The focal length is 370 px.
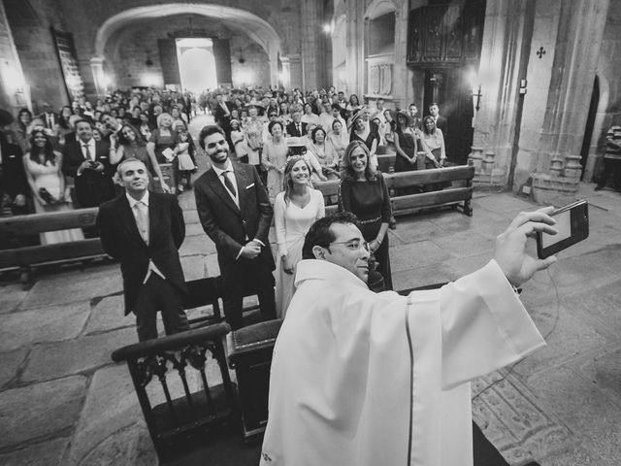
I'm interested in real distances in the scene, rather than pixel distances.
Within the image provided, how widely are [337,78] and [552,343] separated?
730 inches

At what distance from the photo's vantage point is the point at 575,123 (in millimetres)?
6496

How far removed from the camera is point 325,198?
6215mm

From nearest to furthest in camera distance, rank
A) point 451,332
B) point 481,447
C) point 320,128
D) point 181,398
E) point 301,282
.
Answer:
point 451,332 < point 301,282 < point 481,447 < point 181,398 < point 320,128

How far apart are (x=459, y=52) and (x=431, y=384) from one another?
35.3 ft

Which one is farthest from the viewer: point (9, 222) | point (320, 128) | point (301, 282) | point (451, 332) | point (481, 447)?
point (320, 128)

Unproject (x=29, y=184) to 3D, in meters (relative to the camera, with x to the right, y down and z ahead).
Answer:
(-3.90, -0.67, 5.11)

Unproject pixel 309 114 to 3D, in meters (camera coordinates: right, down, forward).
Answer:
(-0.04, -3.25, 10.06)

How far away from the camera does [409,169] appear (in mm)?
6762

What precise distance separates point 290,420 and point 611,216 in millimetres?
7187

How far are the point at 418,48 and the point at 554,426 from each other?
35.8 feet

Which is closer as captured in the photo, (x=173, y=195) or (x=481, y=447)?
(x=481, y=447)

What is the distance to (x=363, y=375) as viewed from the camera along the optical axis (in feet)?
3.59

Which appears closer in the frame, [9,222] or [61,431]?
[61,431]

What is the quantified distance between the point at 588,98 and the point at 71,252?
8.57 meters

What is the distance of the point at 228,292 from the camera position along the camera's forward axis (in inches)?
130

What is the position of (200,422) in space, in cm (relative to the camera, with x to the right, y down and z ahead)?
(-69, 119, 231)

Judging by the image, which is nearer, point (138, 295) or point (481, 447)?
point (481, 447)

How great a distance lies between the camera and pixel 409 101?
38.7 feet

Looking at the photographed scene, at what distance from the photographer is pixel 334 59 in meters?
20.1

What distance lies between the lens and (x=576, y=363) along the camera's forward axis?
3021 millimetres

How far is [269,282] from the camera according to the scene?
11.2ft

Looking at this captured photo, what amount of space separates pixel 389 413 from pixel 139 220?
243cm
